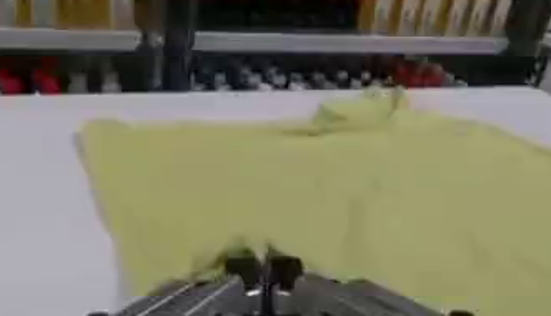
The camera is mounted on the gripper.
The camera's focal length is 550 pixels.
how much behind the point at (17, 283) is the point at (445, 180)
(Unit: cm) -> About 23.0 centimeters
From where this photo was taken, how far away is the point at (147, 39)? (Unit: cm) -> About 106.4 centimeters
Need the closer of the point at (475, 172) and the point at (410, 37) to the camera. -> The point at (475, 172)
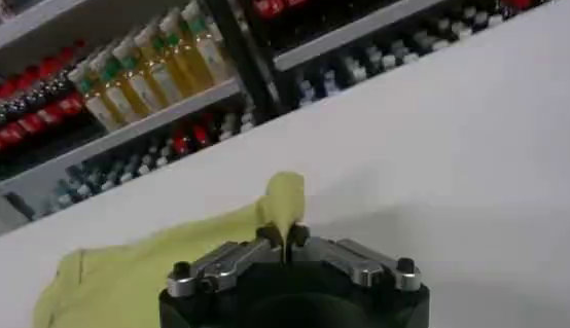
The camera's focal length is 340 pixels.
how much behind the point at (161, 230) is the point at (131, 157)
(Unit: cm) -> About 83.4 centimeters
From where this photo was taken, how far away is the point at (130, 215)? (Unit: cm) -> About 39.2 centimeters
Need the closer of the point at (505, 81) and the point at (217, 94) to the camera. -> The point at (505, 81)
